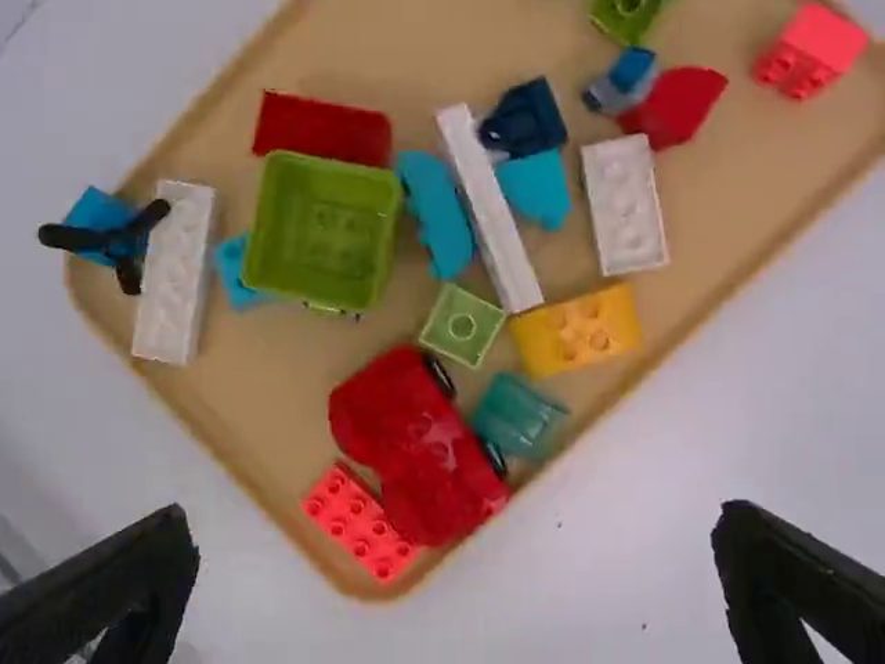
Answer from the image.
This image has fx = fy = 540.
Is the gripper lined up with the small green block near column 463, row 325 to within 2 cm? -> no
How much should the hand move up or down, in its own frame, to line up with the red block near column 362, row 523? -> down 14.1 cm
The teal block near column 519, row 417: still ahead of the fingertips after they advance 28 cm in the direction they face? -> no
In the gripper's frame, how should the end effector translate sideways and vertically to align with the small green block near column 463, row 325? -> right 0.4 cm, down 3.9 cm
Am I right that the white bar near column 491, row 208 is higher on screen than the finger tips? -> yes
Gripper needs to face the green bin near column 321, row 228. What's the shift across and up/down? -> left 6.7 cm, up 0.2 cm
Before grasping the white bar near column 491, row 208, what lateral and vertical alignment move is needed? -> right 1.6 cm, up 1.8 cm
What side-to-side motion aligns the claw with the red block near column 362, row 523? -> left 4.9 cm
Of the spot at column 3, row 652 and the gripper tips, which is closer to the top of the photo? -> the gripper tips
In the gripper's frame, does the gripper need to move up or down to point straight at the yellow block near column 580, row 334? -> down
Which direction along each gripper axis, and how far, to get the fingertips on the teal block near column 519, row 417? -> right 3.2 cm, down 8.2 cm, forward 15.5 cm
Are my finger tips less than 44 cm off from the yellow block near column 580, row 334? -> yes
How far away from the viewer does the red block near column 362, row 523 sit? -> approximately 28.4 cm
